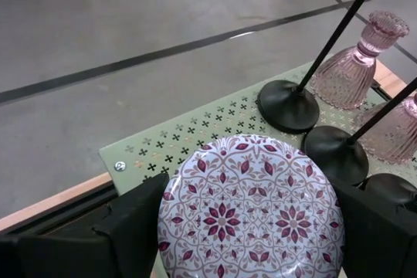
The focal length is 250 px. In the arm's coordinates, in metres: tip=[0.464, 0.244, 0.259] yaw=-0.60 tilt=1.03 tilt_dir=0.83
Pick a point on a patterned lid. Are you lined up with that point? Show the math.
Patterned lid: at (251, 208)
Spot straight below the gripper: (243, 184)
Offset right in the picture ≈ -0.005 m (measured parallel to the ground, though from here the point appears right of the landing spot)
Offset up in the picture ≈ -0.021 m
Picture right, in the arm's axes = (cos(yaw), sin(yaw)) = (cos(-0.60), sin(-0.60)) = (0.825, -0.565)
Picture up, in the arm's axes = (-sin(yaw), cos(yaw)) = (0.565, 0.825)
Move = offset right × picture right + offset up × picture up = -0.005 × (0.825, -0.565) + (-0.021) × (0.565, 0.825) = (-0.016, -0.015) m
Target = tip + move = (0.464, 0.244) + (-0.016, -0.015) = (0.448, 0.229) m
Distance to move = √((-0.016)² + (-0.015)²) = 0.022 m
Lined up (within 0.02 m)? 0.022 ≥ 0.02, so no
